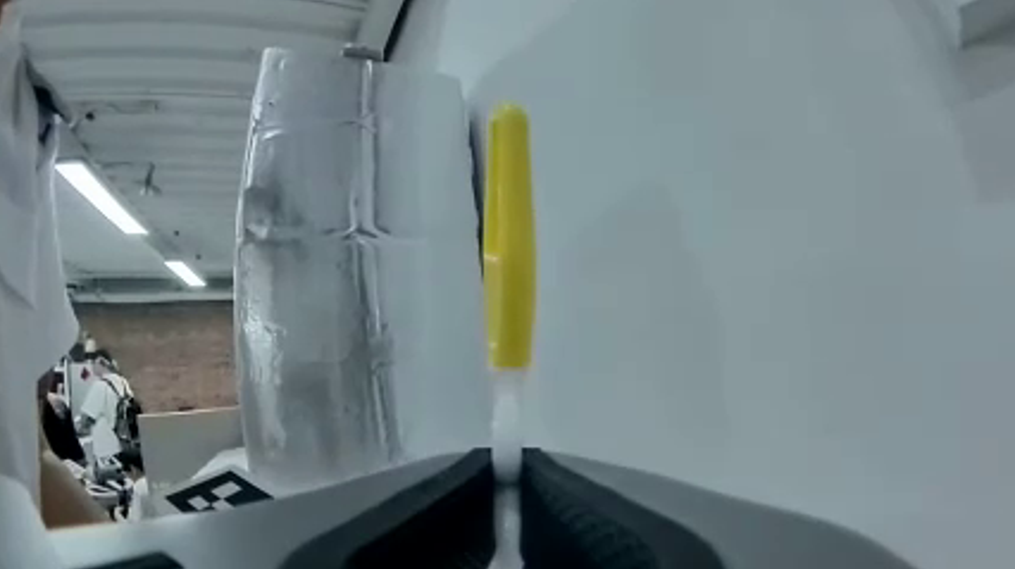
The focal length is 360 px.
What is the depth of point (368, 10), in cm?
126.4
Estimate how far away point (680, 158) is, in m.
0.320
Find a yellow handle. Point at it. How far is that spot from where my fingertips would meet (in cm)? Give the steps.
Where the fingertips would meet: pixel (485, 445), depth ≈ 10.7 cm
Yellow handle: pixel (511, 194), depth ≈ 11.4 cm
Ahead = object depth - fingertip depth = 11.4 - 10.7 = 0.7 cm
Right of the fingertips ≈ 0.8 cm
Down from the fingertips ≈ -8.0 cm
Straight-line distance = √(ahead² + right² + down²) = √(0.7² + 0.8² + (-8.0)²) = 8.1 cm
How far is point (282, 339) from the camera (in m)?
0.416
